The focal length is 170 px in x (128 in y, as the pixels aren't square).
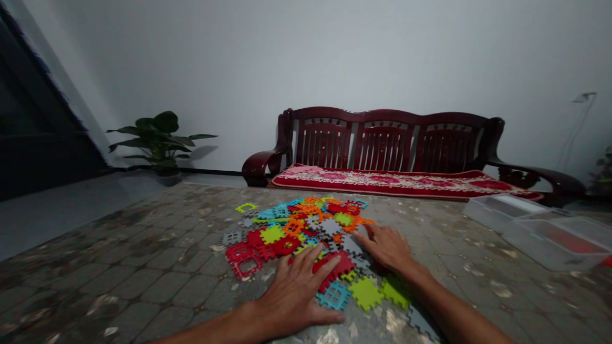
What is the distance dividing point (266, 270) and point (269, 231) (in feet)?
0.345

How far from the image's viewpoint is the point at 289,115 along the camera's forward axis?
128.1cm

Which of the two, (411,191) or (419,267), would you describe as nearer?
(419,267)

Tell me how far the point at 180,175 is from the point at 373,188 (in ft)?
6.389

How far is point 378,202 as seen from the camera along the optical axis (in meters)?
0.598

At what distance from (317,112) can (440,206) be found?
1190 mm

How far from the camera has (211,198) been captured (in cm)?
65.8

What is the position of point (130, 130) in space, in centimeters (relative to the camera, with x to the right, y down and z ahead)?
(-149.8, -48.4, 161.3)

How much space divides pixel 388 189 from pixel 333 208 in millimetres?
553

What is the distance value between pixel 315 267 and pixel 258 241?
15.8cm

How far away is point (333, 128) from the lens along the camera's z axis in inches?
53.46

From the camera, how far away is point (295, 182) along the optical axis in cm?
101.5

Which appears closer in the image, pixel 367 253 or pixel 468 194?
pixel 367 253

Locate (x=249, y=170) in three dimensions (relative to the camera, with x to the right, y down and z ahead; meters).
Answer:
(-0.309, -0.017, 0.978)

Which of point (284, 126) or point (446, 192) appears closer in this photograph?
point (446, 192)

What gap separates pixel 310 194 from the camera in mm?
667

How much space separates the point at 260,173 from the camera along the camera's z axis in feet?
3.142

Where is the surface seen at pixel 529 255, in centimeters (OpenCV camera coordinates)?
(55.4, 27.7, 35.4)

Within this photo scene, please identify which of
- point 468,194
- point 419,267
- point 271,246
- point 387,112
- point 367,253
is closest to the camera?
point 419,267

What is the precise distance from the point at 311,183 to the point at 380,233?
647mm

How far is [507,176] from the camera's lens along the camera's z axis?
3.358 ft

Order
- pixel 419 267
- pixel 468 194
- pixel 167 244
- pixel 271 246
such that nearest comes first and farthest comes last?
pixel 419 267 < pixel 271 246 < pixel 167 244 < pixel 468 194

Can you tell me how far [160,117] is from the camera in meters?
1.536
